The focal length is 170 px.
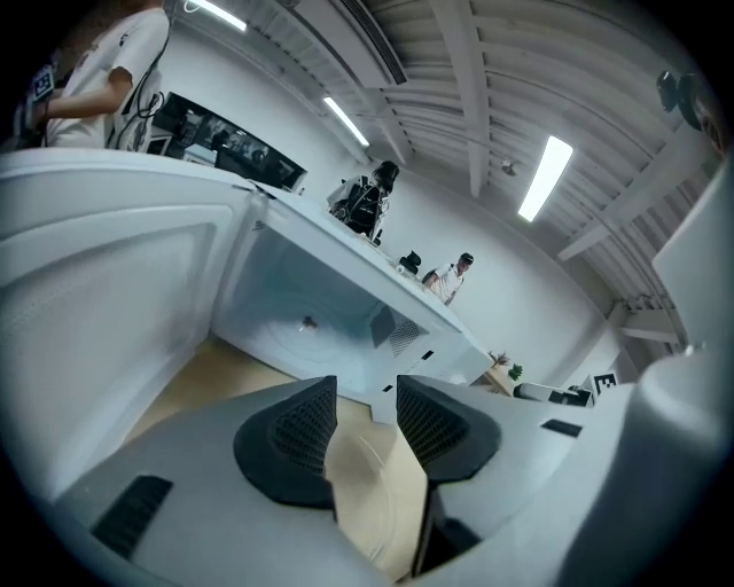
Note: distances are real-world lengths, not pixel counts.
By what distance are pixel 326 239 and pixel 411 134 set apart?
3.834m

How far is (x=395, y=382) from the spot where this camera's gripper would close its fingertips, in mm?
226

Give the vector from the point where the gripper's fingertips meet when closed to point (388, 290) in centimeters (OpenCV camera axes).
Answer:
(1.8, -5.8, 10.9)

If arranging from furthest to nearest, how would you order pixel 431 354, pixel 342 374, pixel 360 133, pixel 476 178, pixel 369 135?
1. pixel 369 135
2. pixel 360 133
3. pixel 476 178
4. pixel 342 374
5. pixel 431 354

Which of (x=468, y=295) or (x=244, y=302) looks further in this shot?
(x=468, y=295)

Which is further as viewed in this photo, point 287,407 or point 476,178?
point 476,178

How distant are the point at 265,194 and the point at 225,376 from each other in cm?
26.5

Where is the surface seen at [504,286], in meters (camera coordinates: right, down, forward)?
(2.109, -0.123, 2.298)

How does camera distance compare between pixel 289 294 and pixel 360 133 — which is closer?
pixel 289 294

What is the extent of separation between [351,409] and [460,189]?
3582mm

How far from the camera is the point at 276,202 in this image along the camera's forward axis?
16.2 cm

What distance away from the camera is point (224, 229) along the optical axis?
13.5 cm

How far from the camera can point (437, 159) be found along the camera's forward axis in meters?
2.749

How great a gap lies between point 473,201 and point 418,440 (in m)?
3.495

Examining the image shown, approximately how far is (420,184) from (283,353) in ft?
12.259

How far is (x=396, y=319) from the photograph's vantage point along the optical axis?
14.58 inches

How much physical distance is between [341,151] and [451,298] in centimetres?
419.5

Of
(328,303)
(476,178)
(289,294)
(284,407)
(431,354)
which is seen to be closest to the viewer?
(284,407)

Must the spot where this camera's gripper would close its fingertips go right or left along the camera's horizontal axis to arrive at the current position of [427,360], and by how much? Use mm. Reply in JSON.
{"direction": "right", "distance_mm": 95}

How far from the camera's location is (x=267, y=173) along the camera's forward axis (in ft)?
9.528

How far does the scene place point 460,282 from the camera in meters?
2.294

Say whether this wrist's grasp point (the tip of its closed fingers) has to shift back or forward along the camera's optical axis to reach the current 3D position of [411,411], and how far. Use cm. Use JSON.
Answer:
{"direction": "back", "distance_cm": 2.6}

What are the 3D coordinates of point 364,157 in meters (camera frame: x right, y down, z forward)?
(-0.093, -3.208, 3.468)

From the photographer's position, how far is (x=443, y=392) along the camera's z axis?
0.070m

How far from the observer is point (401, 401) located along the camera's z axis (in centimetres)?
9.5

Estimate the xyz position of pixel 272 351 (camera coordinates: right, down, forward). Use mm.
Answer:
(-158, 95, 259)

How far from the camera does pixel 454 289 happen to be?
229.6cm
